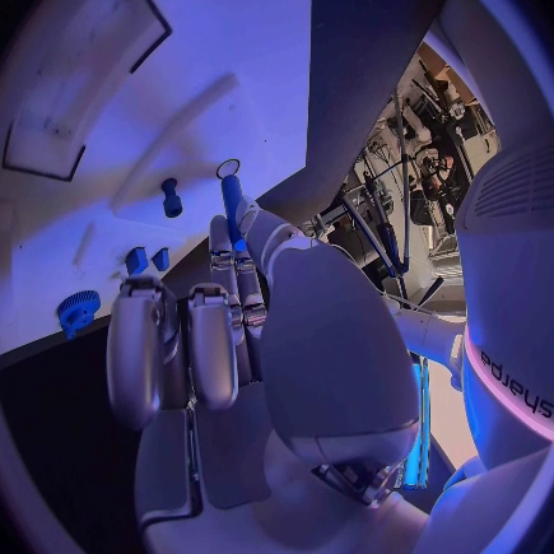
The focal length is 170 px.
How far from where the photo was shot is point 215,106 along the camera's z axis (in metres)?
0.080

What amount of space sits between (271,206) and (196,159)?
21.2 centimetres

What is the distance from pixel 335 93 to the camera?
12.2cm

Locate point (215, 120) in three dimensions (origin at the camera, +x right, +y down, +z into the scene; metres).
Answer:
(-0.039, -0.080, 0.088)

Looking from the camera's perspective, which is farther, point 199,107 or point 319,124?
point 319,124

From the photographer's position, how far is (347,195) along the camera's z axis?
56.7 centimetres

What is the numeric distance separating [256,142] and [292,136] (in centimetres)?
4.4

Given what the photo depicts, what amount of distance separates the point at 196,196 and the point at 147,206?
0.048 metres

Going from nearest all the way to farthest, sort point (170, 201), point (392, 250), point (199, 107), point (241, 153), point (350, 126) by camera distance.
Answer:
point (199, 107) < point (170, 201) < point (241, 153) < point (350, 126) < point (392, 250)

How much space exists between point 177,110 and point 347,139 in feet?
0.766

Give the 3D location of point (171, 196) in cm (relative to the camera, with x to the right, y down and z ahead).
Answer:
(-7.5, -4.6, 10.4)

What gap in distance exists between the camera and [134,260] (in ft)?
0.450

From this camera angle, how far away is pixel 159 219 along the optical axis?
0.134 metres

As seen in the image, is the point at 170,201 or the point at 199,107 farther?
the point at 170,201

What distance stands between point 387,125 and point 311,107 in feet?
8.795

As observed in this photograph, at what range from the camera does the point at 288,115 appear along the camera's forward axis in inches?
4.81

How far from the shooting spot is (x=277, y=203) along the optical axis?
0.305 m

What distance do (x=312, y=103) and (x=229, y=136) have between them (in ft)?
0.267

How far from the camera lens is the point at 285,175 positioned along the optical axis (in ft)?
0.730

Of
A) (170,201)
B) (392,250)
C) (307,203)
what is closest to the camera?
(170,201)

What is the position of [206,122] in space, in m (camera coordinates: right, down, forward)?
(-0.044, -0.077, 0.086)

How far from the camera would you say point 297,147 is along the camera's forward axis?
17.5 cm

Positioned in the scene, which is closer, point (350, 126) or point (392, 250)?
point (350, 126)
